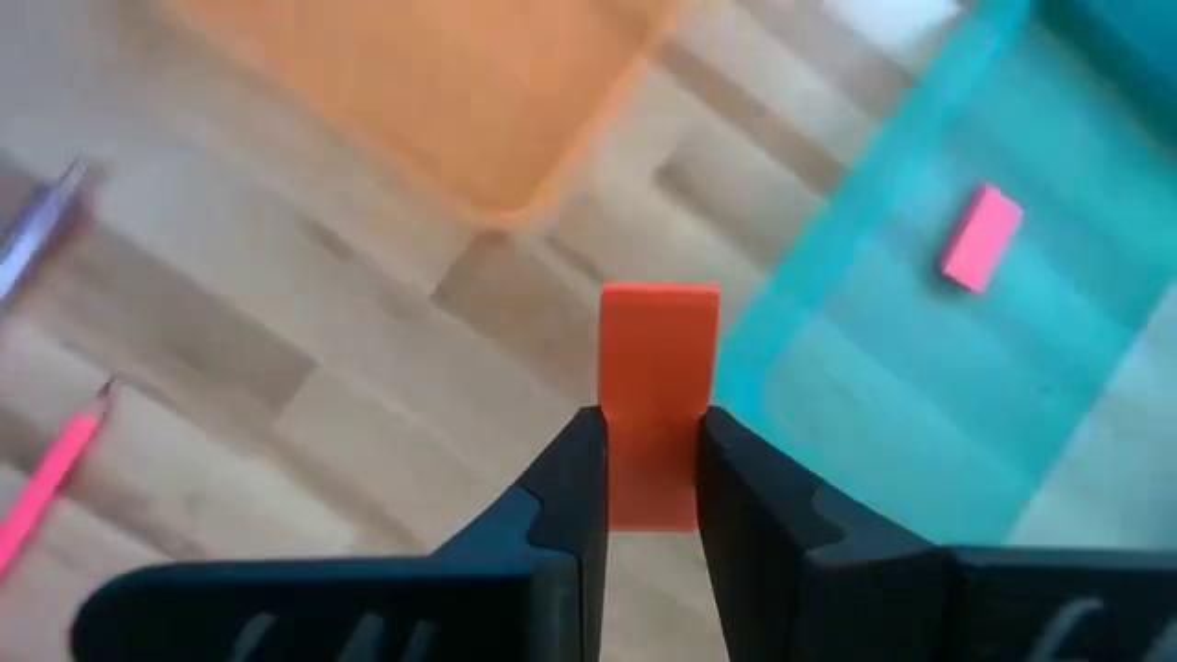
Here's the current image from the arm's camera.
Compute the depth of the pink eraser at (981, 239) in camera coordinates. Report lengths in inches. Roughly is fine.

Around 11 inches.

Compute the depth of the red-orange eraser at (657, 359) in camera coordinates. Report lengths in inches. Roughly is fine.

Around 4 inches.

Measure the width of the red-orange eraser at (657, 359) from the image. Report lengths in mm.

18 millimeters

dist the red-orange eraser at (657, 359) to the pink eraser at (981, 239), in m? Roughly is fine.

roughly 0.24 meters

